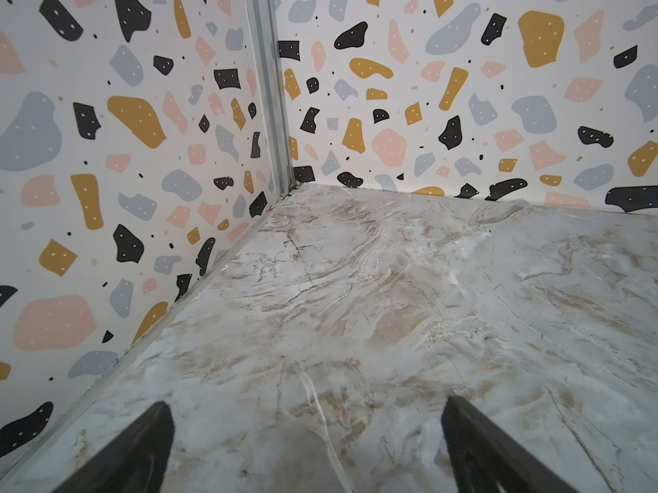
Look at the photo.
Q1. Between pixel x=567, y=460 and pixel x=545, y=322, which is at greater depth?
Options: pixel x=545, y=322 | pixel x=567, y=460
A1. pixel x=545, y=322

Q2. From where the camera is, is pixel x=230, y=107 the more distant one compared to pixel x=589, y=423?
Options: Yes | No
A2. Yes

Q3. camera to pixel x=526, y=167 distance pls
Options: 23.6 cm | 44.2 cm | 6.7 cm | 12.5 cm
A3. 44.2 cm

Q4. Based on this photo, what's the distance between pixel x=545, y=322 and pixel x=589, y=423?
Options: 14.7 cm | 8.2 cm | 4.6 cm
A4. 8.2 cm

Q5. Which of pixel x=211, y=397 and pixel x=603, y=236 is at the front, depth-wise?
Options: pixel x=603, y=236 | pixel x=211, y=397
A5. pixel x=211, y=397

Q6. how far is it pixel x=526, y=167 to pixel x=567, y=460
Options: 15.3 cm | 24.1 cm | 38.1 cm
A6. 38.1 cm

